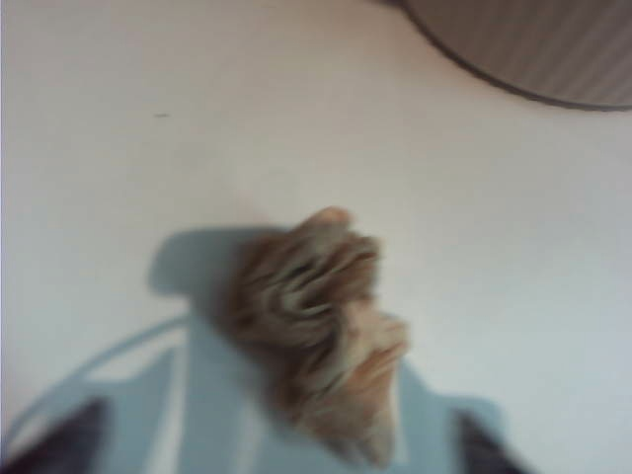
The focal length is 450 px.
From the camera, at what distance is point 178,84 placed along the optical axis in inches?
7.85

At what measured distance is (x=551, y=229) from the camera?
0.587ft

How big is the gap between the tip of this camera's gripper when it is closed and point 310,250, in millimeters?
58

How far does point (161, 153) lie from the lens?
189 millimetres

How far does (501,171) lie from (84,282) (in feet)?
0.562

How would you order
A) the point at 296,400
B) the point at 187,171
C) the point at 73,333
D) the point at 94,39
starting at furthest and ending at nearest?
the point at 94,39 → the point at 187,171 → the point at 73,333 → the point at 296,400

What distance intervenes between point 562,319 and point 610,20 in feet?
0.336

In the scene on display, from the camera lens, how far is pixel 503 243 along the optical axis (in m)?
0.177

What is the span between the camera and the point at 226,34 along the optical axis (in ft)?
0.681

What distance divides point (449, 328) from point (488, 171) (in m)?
0.067

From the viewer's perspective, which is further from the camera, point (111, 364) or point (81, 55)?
point (81, 55)

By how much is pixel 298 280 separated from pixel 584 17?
0.123 m

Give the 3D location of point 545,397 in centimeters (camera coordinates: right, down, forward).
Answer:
(7.9, 5.7, 16.0)

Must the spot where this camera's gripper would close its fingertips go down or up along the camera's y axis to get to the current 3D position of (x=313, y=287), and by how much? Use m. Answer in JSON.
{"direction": "up", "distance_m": 0.021}

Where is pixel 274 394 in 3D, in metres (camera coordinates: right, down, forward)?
(-0.017, 0.057, 0.160)

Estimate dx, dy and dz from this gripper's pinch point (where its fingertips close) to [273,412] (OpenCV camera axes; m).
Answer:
(-0.008, 0.025, 0.063)

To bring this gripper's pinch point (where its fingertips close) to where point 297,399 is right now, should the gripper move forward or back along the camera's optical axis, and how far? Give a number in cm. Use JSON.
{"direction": "forward", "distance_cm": 4.8}

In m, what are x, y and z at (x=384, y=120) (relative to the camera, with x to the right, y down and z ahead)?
(0.027, -0.049, 0.194)

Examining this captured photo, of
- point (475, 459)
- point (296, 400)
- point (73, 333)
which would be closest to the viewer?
point (475, 459)

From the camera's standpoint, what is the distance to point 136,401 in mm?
159

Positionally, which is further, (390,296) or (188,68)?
(188,68)

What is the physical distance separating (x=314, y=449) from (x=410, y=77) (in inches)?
6.16

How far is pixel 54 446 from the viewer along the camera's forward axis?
0.263 feet

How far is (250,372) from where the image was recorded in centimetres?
16.2

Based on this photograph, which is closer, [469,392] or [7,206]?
[469,392]

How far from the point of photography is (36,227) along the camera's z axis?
0.179 metres

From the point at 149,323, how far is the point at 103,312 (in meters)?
0.018
